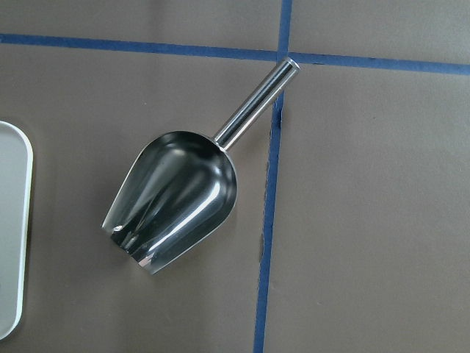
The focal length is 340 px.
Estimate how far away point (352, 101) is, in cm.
33.7
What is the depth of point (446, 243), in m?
0.336
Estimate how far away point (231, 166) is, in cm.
29.9
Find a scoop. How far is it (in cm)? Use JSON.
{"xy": [177, 194], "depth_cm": 31.6}
